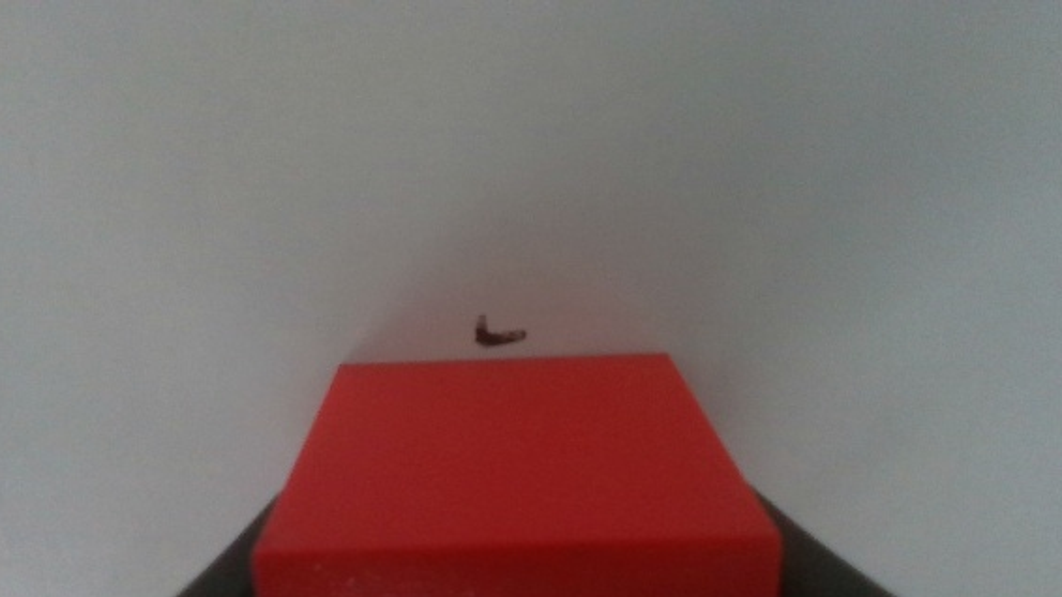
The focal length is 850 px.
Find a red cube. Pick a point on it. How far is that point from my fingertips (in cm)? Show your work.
Where the fingertips would meet: at (519, 558), depth ≈ 11.9 cm
Red cube: at (518, 528), depth ≈ 8.6 cm
Forward = object depth - fingertip depth = 8.6 - 11.9 = -3.3 cm
Right of the fingertips ≈ -0.1 cm
Down from the fingertips ≈ -1.2 cm
Total distance = √(forward² + right² + down²) = √((-3.3)² + (-0.1)² + (-1.2)²) = 3.5 cm
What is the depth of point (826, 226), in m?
0.126
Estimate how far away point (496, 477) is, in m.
0.095
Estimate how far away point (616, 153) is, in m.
0.121
